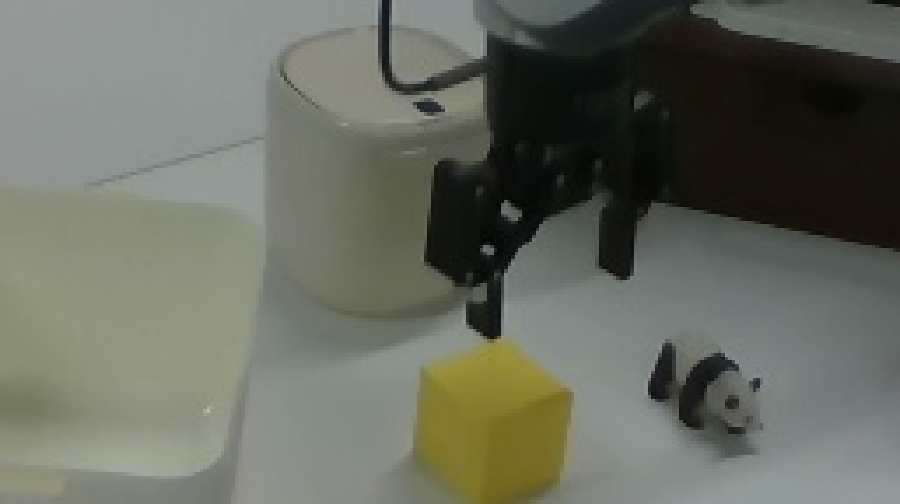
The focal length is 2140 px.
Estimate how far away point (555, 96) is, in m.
1.016
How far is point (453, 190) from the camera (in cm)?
103.9
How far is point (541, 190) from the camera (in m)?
1.057
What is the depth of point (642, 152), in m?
1.118
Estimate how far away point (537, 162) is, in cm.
105.3
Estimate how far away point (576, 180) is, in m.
1.077
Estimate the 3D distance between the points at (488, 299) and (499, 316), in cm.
1.2
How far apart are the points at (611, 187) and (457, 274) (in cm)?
9.7
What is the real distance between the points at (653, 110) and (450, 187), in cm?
12.5
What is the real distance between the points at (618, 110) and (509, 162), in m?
0.059
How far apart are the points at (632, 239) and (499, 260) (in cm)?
9.6
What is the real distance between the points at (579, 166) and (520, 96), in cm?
6.7
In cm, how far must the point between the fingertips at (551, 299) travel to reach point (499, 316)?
4.9
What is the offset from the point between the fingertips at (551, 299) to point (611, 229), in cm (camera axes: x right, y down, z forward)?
3.2, -3.7, 0.9
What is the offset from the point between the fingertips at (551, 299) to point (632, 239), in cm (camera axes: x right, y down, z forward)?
4.3, -3.1, 0.2
